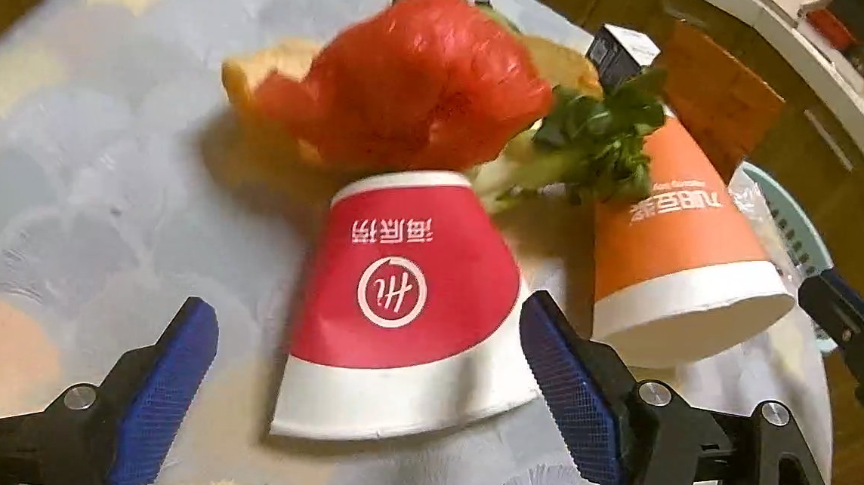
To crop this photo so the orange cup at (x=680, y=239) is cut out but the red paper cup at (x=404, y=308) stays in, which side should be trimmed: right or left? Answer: right
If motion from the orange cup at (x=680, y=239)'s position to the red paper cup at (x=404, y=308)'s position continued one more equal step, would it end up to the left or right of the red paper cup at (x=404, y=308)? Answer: left
